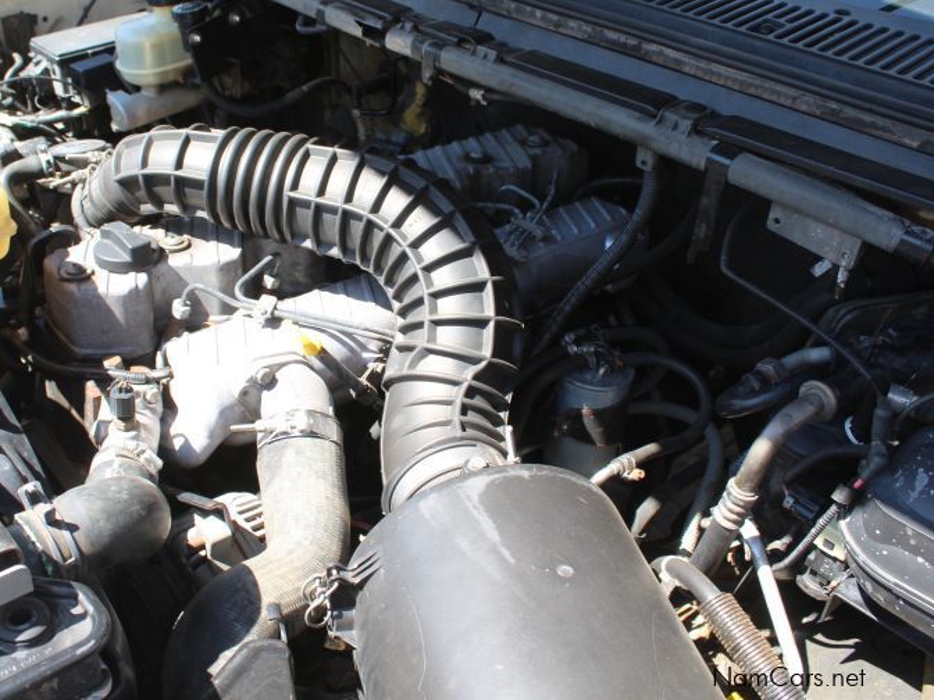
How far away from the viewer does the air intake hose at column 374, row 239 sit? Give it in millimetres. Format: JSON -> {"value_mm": 1138}
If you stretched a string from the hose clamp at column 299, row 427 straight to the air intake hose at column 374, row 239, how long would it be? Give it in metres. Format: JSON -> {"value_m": 0.179}
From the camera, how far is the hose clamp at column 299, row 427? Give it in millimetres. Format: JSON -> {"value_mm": 1075}
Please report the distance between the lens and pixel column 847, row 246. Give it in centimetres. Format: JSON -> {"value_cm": 90.3}
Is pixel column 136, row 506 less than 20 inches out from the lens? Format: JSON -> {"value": false}
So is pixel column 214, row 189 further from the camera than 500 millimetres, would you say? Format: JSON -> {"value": true}
